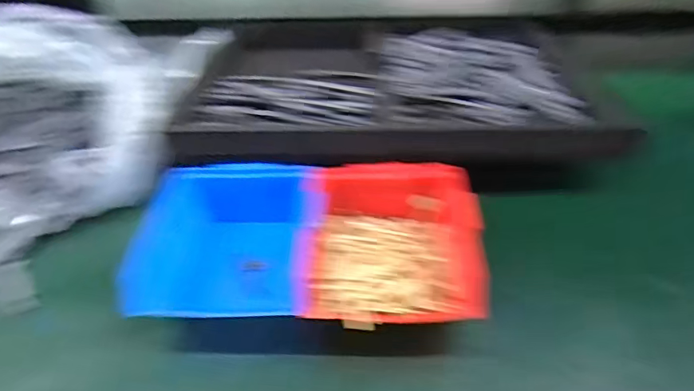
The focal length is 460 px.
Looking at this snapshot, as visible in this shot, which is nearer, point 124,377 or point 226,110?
point 124,377

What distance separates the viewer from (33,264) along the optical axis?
42.0 cm

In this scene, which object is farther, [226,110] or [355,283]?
[226,110]

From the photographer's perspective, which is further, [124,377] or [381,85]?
[381,85]

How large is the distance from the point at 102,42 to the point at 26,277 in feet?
0.762

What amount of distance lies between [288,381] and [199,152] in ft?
0.748

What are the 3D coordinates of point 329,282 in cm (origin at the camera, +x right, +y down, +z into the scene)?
(-1.3, 6.5, 34.1)

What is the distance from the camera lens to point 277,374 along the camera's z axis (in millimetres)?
345

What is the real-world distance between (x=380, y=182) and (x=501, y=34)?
13.00 inches

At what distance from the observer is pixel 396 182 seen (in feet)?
1.292

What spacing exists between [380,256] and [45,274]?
0.991 ft

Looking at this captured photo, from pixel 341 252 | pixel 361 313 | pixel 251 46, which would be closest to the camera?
pixel 361 313

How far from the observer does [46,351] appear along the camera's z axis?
36.7cm

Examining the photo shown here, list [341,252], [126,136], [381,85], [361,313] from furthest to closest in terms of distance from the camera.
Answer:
[381,85] → [126,136] → [341,252] → [361,313]

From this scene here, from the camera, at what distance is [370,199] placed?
15.80 inches

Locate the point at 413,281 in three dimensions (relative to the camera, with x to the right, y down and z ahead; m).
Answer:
(0.050, 0.064, 0.345)

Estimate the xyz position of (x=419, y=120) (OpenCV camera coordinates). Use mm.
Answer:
(71, -73, 449)

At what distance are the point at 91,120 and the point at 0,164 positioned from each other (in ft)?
0.320

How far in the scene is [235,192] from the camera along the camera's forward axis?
0.387 m

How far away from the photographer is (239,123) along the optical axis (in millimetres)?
455

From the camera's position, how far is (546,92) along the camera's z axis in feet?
1.560

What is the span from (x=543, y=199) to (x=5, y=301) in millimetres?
796

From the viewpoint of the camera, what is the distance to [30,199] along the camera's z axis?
1.453 feet
